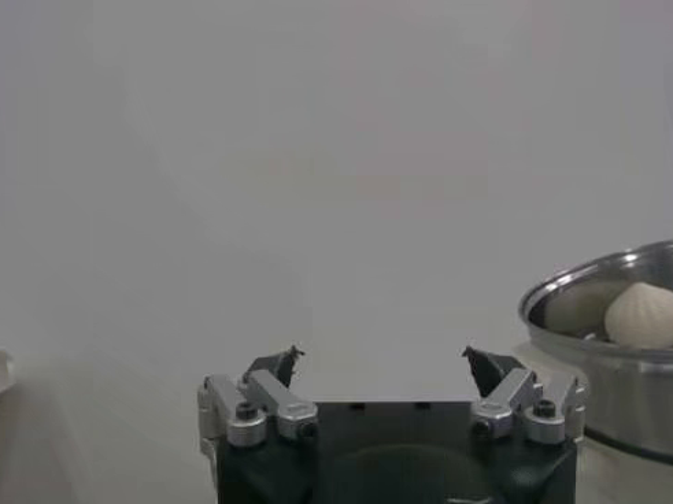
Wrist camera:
How far away from the viewer does pixel (528, 145) sit (cm)?
~61.5 centimetres
Depth of pixel (266, 59) from the viewer (cm)?
~61.1 centimetres
what depth is pixel (481, 340) at
Answer in cm.
~64.9 centimetres
Guess how far pixel (646, 143) is from the lens. Answer in cm.
~61.2 centimetres
Determine whether pixel (309, 319) is positioned at a distance of less than 27 centimetres from the camera. Answer yes or no.
no
Pixel (299, 51) is how far from the camera (cm)?
~60.9 centimetres
